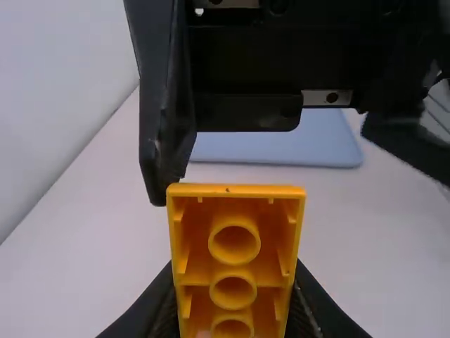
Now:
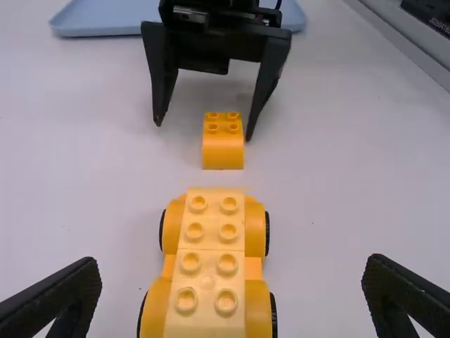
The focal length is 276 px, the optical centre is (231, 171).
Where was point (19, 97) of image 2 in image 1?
[151, 224]
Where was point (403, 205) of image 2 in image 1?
out of view
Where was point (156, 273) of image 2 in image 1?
out of view
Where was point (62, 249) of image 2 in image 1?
out of view
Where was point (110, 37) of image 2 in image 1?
[205, 163]
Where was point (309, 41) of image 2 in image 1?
[362, 179]
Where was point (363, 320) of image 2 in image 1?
out of view
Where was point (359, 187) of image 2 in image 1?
out of view
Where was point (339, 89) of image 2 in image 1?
[388, 239]
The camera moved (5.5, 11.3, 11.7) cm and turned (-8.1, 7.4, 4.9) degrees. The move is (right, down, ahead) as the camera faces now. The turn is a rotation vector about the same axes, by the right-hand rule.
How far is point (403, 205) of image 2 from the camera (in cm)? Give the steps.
Same point in image 1: out of view, so can't triangulate
Depth: about 19.6 cm
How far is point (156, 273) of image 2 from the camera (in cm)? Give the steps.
Same point in image 1: out of view, so can't triangulate
Depth: about 16.1 cm
